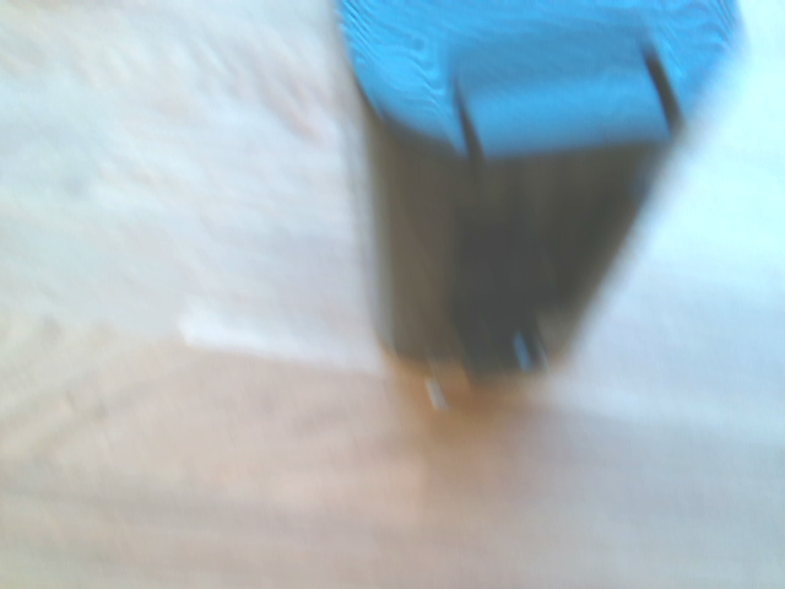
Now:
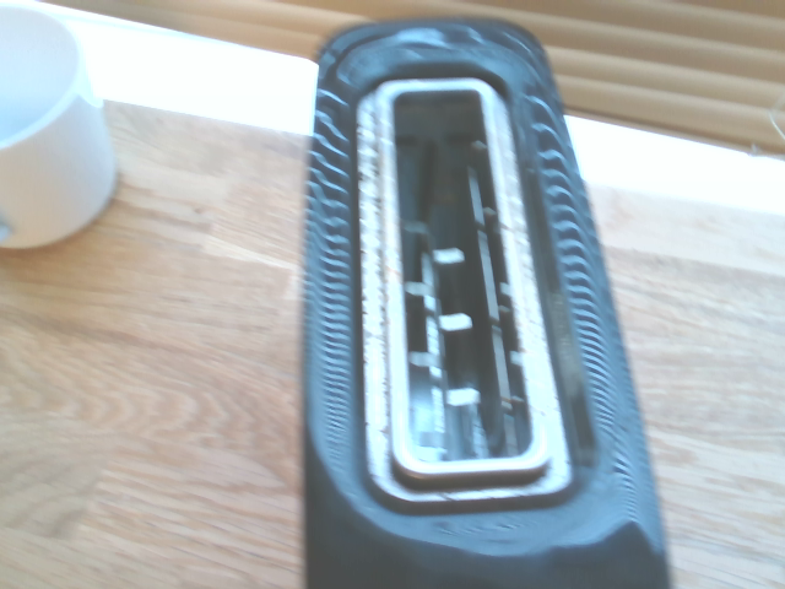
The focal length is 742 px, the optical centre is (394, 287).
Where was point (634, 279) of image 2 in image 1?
out of view
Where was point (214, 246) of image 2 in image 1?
out of view
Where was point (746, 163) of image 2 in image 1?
out of view
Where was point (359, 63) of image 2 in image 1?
out of view
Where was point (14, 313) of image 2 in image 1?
out of view
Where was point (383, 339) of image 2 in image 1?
out of view
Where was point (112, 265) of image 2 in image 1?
out of view
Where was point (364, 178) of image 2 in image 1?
out of view
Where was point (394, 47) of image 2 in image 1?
out of view
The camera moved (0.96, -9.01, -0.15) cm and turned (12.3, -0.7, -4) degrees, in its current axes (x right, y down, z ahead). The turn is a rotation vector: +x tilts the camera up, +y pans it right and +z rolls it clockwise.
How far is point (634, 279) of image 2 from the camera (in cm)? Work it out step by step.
In image 1: out of view, so can't triangulate
Depth ~ 35.7 cm
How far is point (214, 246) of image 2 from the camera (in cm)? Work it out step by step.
In image 1: out of view, so can't triangulate
Depth ~ 36.3 cm
